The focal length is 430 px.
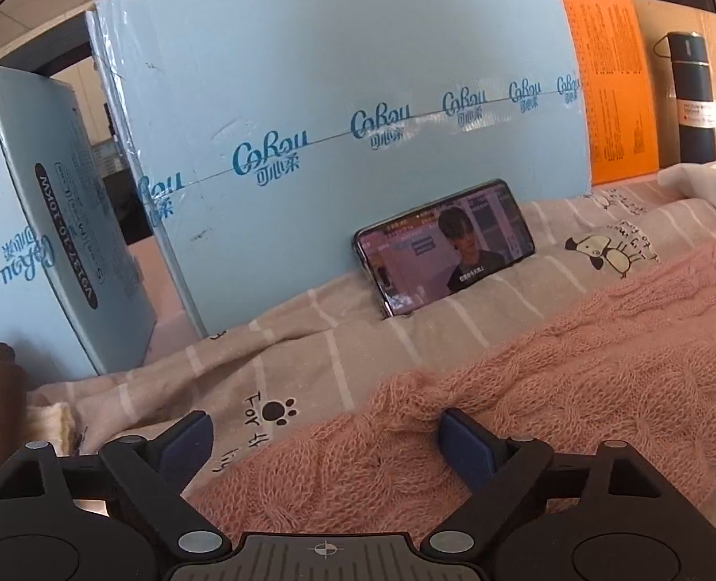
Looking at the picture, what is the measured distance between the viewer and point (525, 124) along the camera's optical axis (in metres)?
0.376

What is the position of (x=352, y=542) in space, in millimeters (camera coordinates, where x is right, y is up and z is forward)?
(0, -38, 57)

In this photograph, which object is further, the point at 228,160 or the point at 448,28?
the point at 448,28

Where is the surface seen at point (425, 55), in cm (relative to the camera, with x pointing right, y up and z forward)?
(5.6, 18.9, 30.5)

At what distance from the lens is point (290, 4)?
24.4 cm

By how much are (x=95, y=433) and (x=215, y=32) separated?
0.840ft

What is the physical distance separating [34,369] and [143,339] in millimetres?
130

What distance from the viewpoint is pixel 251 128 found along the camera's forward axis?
25.7 cm

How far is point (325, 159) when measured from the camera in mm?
288

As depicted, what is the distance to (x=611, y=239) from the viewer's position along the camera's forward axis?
0.991 feet

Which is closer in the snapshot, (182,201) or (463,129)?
(182,201)

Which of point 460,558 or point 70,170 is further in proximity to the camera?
point 70,170

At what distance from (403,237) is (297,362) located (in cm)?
12.8

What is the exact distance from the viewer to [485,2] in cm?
32.1

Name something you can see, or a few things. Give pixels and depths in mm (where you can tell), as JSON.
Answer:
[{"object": "phone", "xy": [446, 245], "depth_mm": 332}, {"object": "cartoon-print bedsheet", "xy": [302, 359], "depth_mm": 256}, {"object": "blue carton", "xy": [337, 147], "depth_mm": 289}, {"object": "pink knitted sweater", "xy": [583, 370]}]

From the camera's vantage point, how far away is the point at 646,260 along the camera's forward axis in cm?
27.9

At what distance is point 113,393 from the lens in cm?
21.7

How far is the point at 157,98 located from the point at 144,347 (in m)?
0.236
